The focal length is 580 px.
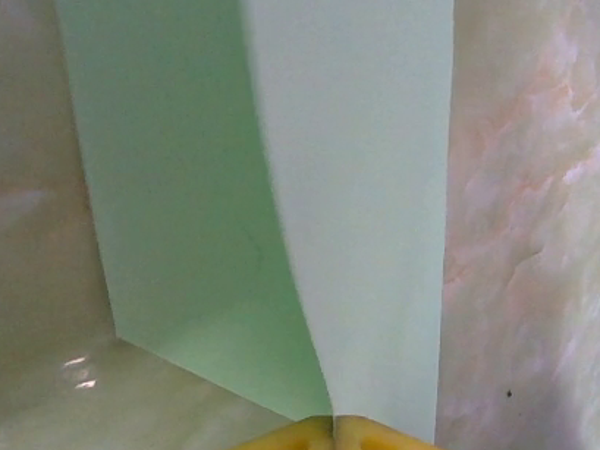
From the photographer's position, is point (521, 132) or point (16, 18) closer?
point (16, 18)

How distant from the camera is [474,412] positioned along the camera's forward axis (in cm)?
20.9

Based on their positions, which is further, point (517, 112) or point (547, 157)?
point (547, 157)

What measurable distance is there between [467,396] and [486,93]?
10.6 centimetres

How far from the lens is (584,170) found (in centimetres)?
22.6

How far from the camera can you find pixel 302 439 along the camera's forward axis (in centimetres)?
8.2

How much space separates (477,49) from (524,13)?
0.087ft

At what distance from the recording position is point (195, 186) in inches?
3.70

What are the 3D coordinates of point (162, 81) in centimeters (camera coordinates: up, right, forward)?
(2.2, -2.1, 9.0)

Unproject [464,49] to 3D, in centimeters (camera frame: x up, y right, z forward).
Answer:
(4.9, 4.6, 15.7)

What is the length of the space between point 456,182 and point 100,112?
0.109 metres

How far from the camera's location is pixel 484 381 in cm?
20.9

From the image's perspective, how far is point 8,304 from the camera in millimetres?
94

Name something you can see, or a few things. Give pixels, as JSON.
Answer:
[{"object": "paper", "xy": [349, 144]}]

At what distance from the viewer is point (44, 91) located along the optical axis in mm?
91

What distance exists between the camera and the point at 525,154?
0.192 m

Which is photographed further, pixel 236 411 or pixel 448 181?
pixel 448 181
